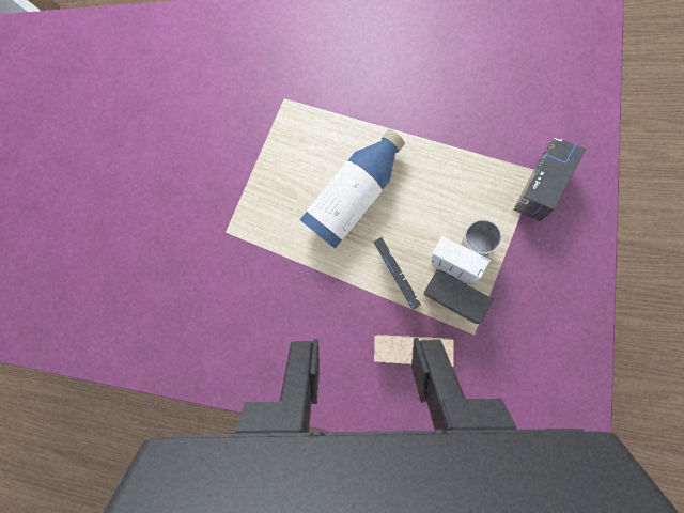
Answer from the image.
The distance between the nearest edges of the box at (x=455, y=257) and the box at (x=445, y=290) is 0.8 cm.
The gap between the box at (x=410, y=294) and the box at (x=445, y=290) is 0.9 cm.
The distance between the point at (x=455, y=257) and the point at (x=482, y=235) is 10.0 cm.
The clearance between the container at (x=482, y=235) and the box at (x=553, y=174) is 4.5 cm.
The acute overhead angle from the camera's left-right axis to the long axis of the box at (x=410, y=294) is 62°.
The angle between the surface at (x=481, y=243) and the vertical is 90°.
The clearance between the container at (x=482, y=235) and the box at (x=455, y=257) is 0.7 cm.
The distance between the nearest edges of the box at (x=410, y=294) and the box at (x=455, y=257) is 3.8 cm.
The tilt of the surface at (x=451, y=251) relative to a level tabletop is 0°.
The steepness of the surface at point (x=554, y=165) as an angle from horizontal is 0°.
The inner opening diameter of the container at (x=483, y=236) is 3.7 cm.
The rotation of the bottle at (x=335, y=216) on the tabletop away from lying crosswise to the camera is 50°.
